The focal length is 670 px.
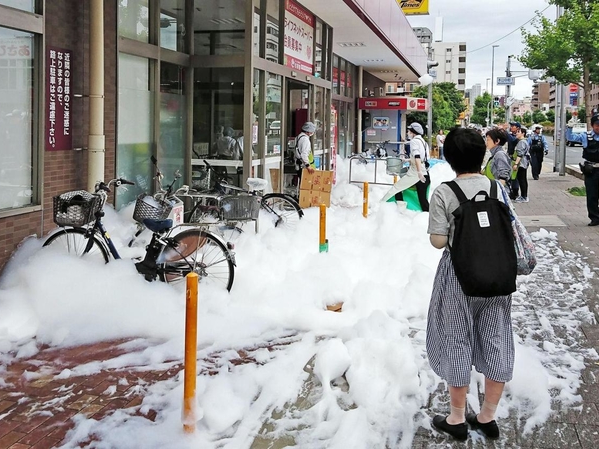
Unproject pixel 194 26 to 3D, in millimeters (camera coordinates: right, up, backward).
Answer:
(-1632, 3078, -10467)

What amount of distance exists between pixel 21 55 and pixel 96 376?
3.48m

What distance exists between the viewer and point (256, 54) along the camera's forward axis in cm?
1077

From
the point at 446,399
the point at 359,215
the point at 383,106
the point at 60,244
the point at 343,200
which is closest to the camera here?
the point at 446,399

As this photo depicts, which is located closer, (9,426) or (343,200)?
(9,426)

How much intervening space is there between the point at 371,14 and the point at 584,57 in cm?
1251

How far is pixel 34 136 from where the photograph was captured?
6.84 metres

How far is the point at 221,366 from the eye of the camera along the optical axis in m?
5.05

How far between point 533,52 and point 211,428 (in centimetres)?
2467

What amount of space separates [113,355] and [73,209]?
1.69 meters

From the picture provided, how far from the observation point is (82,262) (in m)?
6.42

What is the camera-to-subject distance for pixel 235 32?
10.9m

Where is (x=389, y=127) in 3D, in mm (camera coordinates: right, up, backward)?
(3624, 3906, -27049)

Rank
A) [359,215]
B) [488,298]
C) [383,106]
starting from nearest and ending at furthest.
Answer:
[488,298] < [359,215] < [383,106]

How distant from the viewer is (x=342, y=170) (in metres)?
20.4

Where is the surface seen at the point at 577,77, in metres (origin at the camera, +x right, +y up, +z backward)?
(10.26, 5.42, -24.73)

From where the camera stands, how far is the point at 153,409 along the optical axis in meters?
4.32

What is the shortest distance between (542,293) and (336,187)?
9.10 metres

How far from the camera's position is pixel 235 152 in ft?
35.5

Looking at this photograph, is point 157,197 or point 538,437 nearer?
point 538,437

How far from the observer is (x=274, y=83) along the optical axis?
1205 centimetres

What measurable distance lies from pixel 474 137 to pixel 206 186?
6.18 metres

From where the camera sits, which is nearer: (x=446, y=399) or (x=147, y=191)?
(x=446, y=399)
